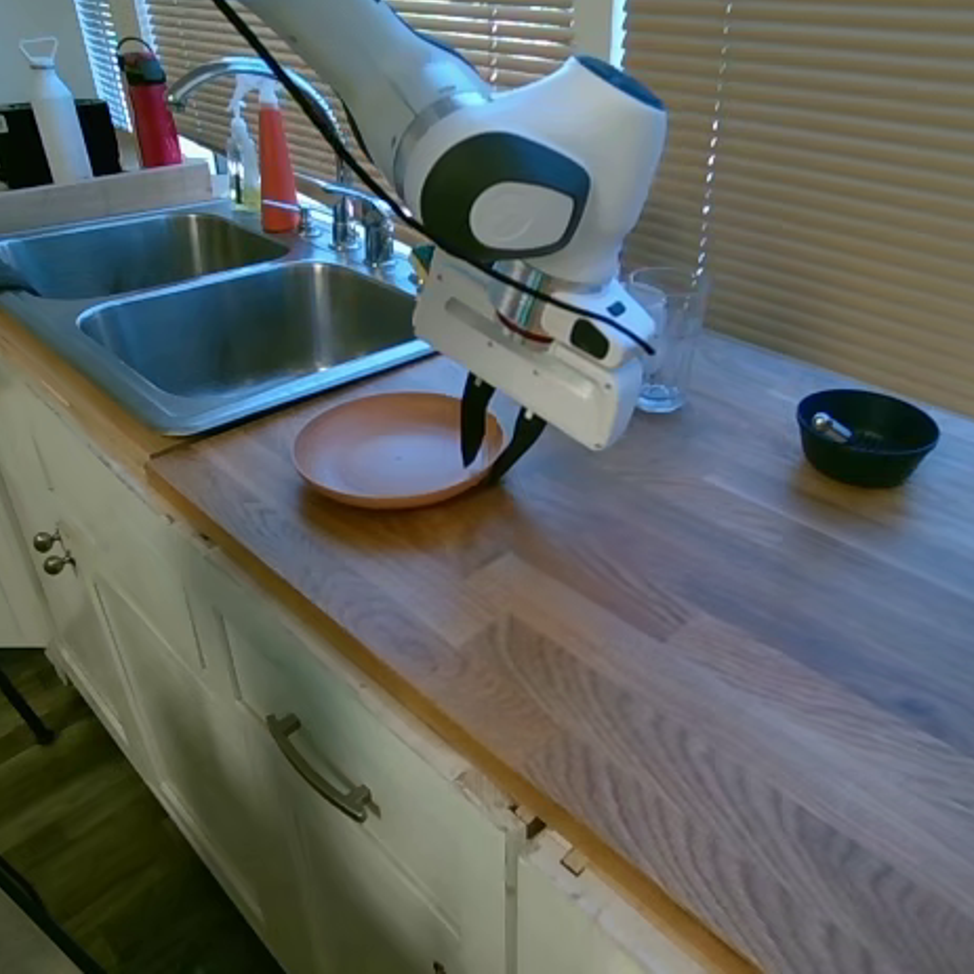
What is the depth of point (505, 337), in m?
0.648
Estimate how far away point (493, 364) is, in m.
0.662
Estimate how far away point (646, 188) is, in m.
0.553
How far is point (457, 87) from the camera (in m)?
0.510
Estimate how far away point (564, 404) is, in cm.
64.0
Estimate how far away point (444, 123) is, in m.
0.487
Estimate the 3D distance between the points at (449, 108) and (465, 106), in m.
0.010
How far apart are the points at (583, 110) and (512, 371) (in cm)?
21.1
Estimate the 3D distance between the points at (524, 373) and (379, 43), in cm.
24.9
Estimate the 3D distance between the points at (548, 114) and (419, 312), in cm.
22.6
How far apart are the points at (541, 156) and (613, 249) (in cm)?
10.6
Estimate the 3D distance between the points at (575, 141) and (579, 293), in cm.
10.8
